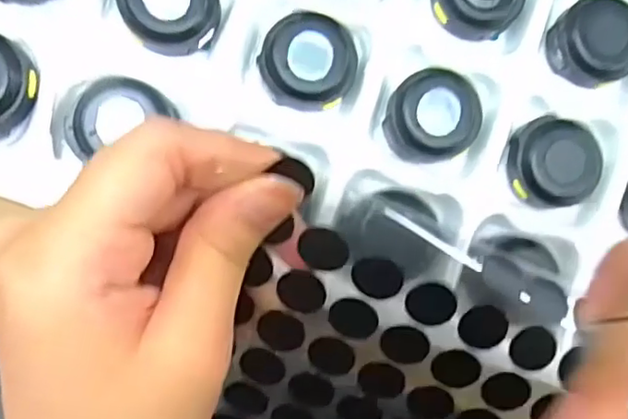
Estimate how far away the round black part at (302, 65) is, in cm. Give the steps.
Edges: (257, 59), (357, 59)
Real size ≈ 3.1 cm
Size in pixels = 357 - 257 = 100 px
Focal length ≈ 630 px
Depth = focal length * real size / size in pixels = 630 * 3.1 / 100 = 19.5 cm
